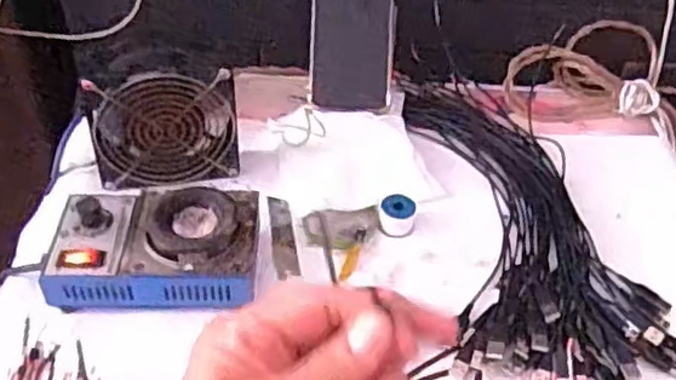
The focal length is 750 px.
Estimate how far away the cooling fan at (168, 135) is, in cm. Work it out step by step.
Edge pixels: (91, 128), (237, 128)
Real size ≈ 12.3 cm
Apparent size = 237 - 91 = 146 px
Depth = focal length · real size / apparent size = 750 · 12.3 / 146 = 63.2 cm
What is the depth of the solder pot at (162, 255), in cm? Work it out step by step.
Edge pixels: (45, 256), (258, 253)
Real size ≈ 16.2 cm
Apparent size = √((258 - 45)² + (256 - 253)²) = 213 px
Depth = focal length · real size / apparent size = 750 · 16.2 / 213 = 57.0 cm
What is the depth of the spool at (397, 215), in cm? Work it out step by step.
Edge pixels: (397, 193), (397, 238)
Real size ≈ 3.8 cm
Apparent size = 238 - 193 = 45 px
Depth = focal length · real size / apparent size = 750 · 3.8 / 45 = 63.3 cm
